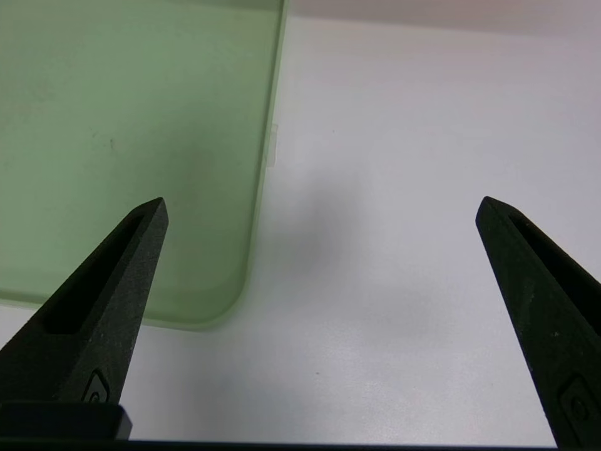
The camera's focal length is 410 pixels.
From where the picture was taken, the spot at pixel (539, 274) is about 0.09m away.
The depth of the spot at pixel (578, 204) is 0.27m.
Straight-line distance, the spot at pixel (539, 274) to the spot at pixel (578, 204): 0.23m.
The z-distance from the camera to the spot at pixel (337, 56) is 0.29m.
The spot at pixel (534, 354) has a depth from the camera of 0.09m.
In the real scene, the spot at pixel (59, 343) and the spot at pixel (337, 56) are separated by 0.27m, point to point.
